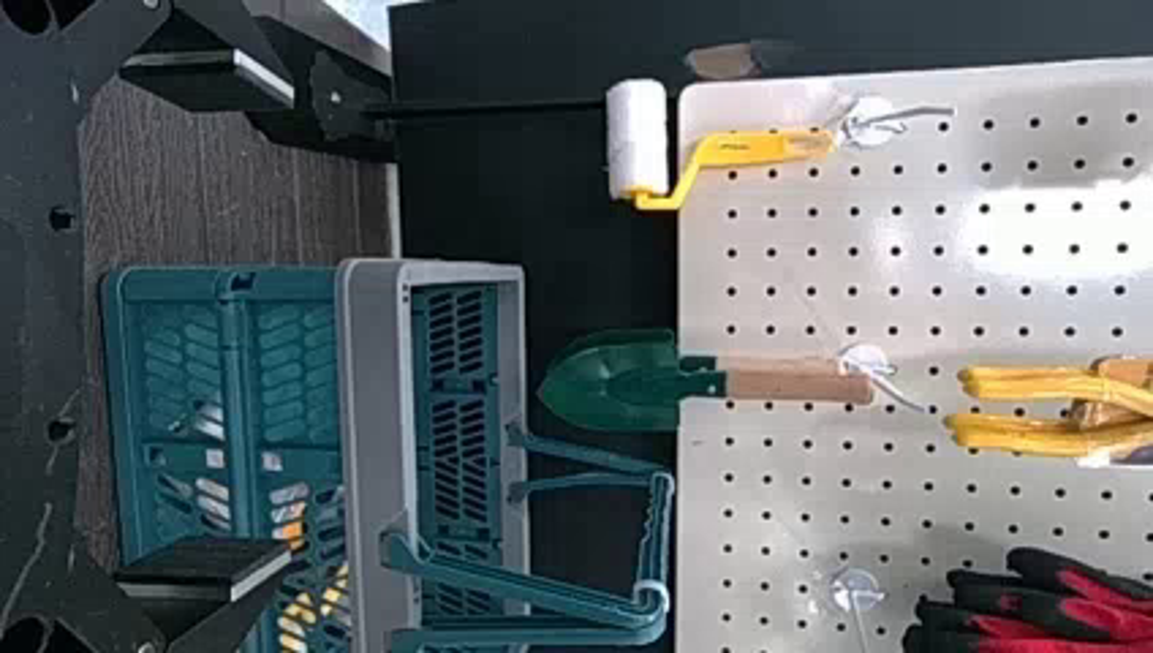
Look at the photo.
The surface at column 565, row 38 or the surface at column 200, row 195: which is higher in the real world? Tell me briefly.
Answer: It's the surface at column 565, row 38.
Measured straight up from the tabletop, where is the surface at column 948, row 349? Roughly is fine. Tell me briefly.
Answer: Its height is 47 cm.
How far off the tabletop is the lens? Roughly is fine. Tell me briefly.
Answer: The camera is at 28 cm.
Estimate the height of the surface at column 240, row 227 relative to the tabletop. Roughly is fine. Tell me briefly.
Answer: It's 0 cm up.
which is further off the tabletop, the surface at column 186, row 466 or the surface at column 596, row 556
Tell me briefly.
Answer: It's the surface at column 596, row 556.
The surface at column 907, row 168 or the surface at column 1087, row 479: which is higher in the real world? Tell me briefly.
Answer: The surface at column 1087, row 479 is higher.
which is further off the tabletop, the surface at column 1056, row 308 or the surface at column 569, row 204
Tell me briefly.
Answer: The surface at column 1056, row 308 is higher.
